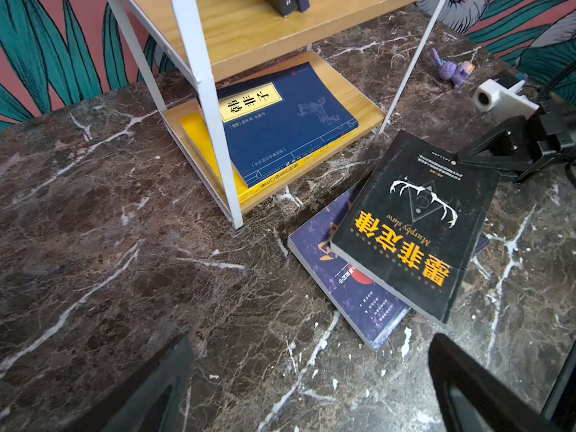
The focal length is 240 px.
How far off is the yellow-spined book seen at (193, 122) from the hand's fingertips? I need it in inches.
The distance from the fingertips to the yellow-spined book seen at (193, 122) is 12.7 inches.
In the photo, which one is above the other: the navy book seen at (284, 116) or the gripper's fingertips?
In the photo, the navy book seen at (284, 116) is above the gripper's fingertips.
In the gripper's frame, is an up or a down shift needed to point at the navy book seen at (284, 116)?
In the tool frame, the vertical direction toward the navy book seen at (284, 116) is up.
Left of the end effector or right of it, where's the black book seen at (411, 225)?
In this image, the black book seen at (411, 225) sits on the gripper's right.
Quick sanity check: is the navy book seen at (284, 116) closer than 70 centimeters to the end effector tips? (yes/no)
yes
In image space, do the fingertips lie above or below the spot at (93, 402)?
In the photo, the fingertips are above the spot at (93, 402).
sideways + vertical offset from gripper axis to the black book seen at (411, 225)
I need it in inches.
The sideways and vertical offset from the gripper's axis to the black book seen at (411, 225) is 4.9 inches to the right and 2.4 inches down.
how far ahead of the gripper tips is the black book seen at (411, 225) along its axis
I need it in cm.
The along-axis distance from the fingertips to the black book seen at (411, 225) works out to 19.1 centimeters.
